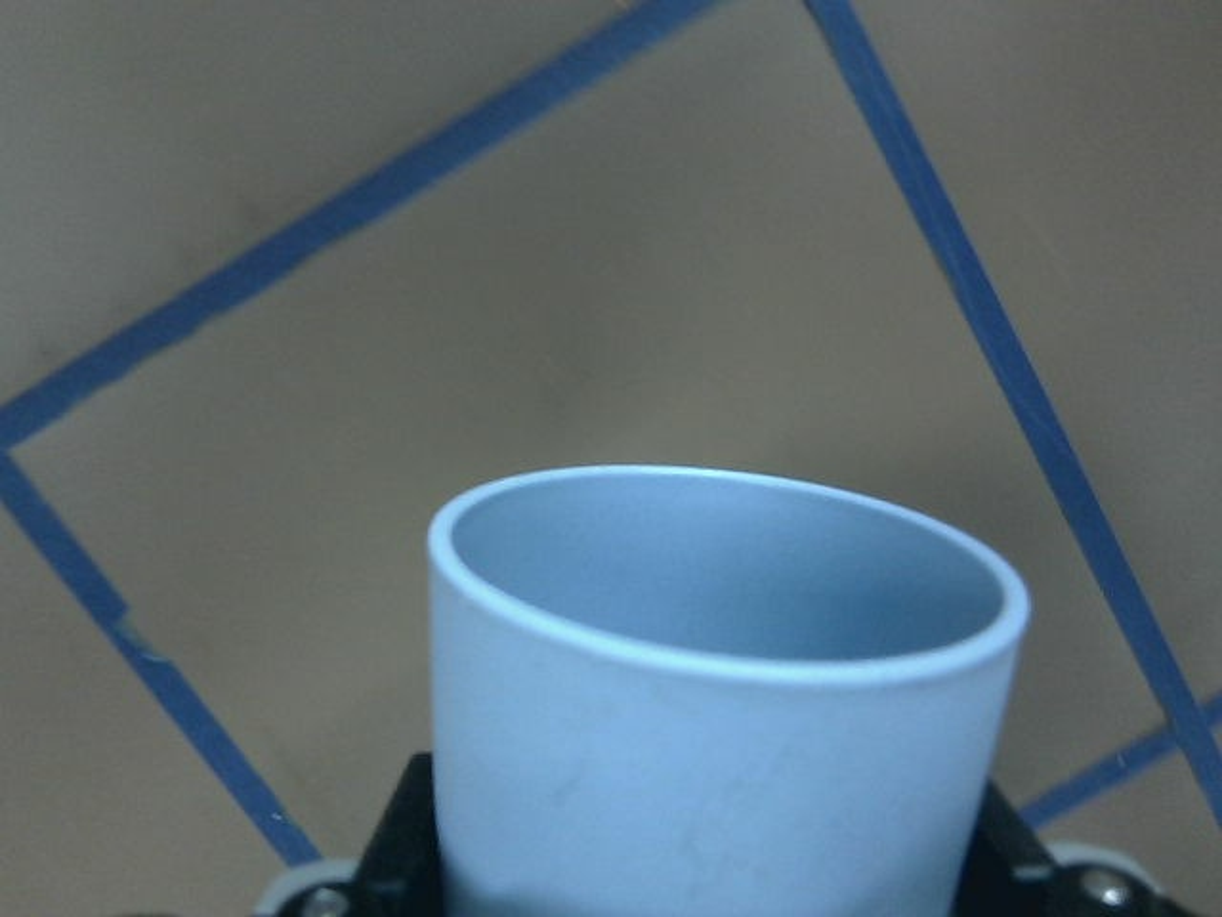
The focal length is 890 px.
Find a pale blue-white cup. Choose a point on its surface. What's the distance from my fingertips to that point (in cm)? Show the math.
Where the fingertips would meet: at (680, 780), depth ≈ 16.0 cm
Pale blue-white cup: at (722, 686), depth ≈ 11.2 cm
Ahead = object depth − fingertip depth = 11.2 − 16.0 = -4.8 cm
Right of the fingertips ≈ 0.2 cm
Down from the fingertips ≈ -2.9 cm
Total distance = √(ahead² + right² + down²) = √((-4.8)² + 0.2² + (-2.9)²) = 5.6 cm
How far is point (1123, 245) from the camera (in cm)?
23.8
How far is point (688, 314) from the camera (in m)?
0.233
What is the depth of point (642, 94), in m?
0.221
